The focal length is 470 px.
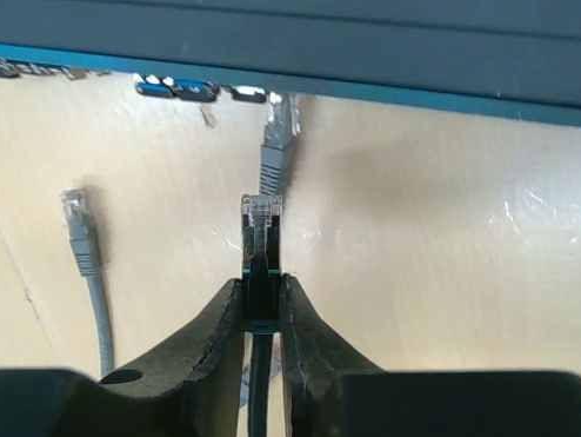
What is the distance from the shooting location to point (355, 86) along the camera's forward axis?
0.13m

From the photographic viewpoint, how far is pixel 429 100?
130 millimetres

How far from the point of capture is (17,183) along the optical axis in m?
0.23

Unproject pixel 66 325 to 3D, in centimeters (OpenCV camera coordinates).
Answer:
(-12.6, 6.0, 25.5)

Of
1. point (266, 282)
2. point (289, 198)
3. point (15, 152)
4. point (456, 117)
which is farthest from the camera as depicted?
point (15, 152)

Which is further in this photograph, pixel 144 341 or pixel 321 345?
pixel 144 341

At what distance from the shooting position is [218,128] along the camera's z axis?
19.5cm

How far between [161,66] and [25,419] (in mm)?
131

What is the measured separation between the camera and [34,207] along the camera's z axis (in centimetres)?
23.3

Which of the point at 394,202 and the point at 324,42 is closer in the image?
the point at 324,42

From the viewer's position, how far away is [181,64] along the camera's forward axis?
143 millimetres

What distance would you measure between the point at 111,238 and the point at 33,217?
0.05 metres

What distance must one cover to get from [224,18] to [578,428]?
0.437 feet

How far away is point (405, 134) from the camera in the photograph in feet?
0.58

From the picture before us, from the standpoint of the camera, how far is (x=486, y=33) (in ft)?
0.40

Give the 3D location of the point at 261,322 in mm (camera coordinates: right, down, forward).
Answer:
(-9, 32, 145)

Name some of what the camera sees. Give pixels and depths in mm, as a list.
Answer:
- switch [372, 13]: 126 mm

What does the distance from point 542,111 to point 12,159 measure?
229mm
